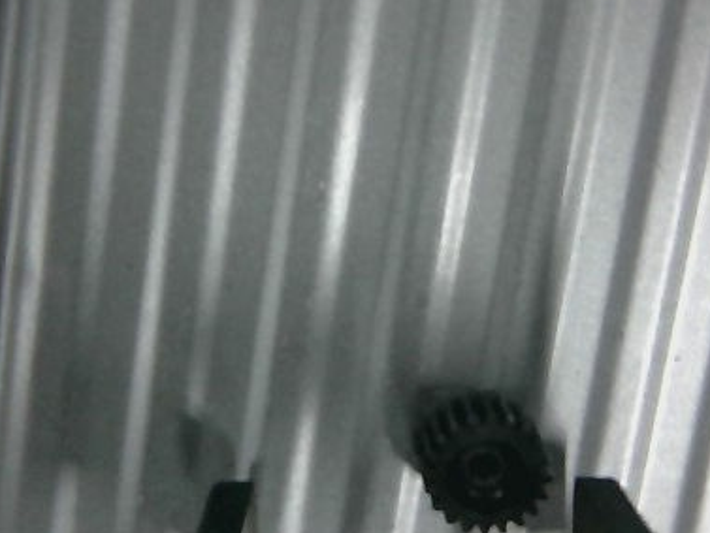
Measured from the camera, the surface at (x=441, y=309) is 0.153 m away.
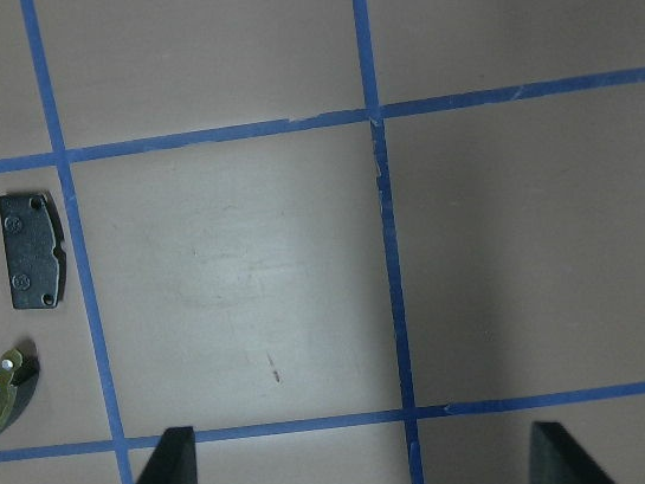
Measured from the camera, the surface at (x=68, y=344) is 0.441 m away.
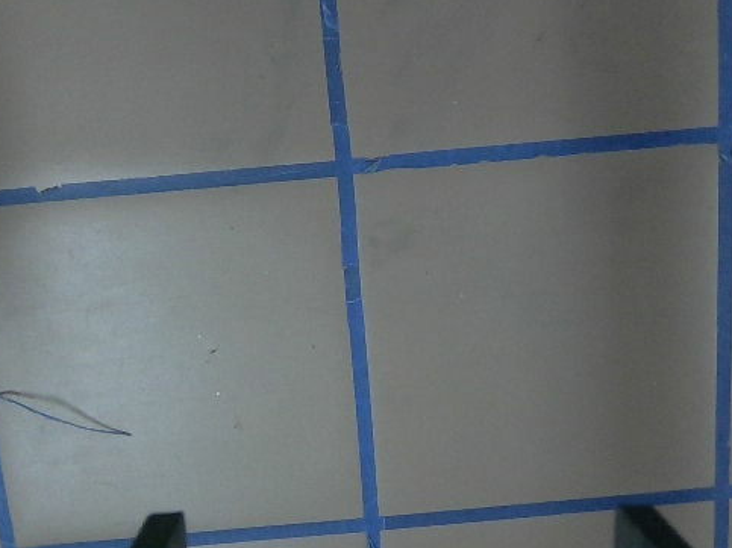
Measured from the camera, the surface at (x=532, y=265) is 0.451 m away.
